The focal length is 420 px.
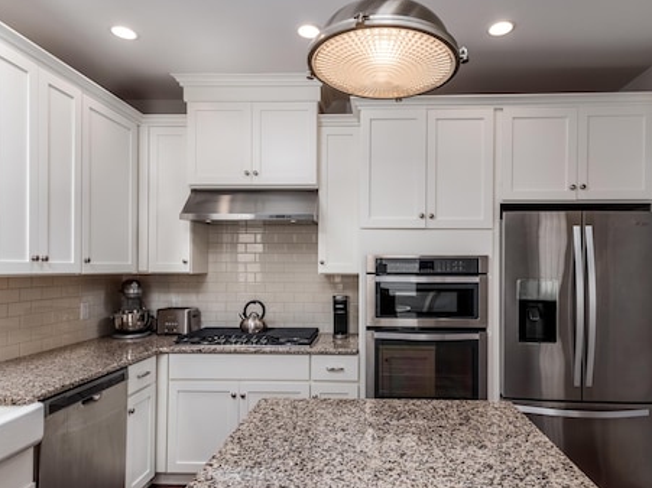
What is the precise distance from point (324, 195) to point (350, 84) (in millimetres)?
1837

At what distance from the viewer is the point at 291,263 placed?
10.9ft

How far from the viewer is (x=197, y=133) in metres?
3.02

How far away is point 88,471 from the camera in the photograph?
83.4 inches

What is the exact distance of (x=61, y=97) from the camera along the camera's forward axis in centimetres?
241

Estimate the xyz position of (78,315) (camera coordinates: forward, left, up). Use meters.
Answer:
(2.97, 1.63, -0.48)

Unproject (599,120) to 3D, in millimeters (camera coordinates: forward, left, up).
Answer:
(2483, -1686, 760)

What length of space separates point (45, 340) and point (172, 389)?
30.9 inches

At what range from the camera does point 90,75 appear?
10.4ft

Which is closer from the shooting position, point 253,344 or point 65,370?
point 65,370

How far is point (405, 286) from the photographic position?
2.56 m

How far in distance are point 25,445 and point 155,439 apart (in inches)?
46.5

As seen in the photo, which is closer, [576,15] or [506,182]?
[576,15]

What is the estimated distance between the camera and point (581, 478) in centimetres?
96

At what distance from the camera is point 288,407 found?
157 cm

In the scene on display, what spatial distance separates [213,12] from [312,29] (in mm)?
519

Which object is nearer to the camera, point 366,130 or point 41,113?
point 41,113

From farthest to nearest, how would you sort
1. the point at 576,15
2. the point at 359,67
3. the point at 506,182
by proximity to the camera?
the point at 506,182, the point at 576,15, the point at 359,67

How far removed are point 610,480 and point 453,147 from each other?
220 centimetres

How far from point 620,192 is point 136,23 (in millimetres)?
2943

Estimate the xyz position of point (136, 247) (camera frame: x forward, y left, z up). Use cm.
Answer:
(314, 132, -3)

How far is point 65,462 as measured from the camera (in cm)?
196

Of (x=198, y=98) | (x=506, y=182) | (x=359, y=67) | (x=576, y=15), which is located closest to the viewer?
(x=359, y=67)
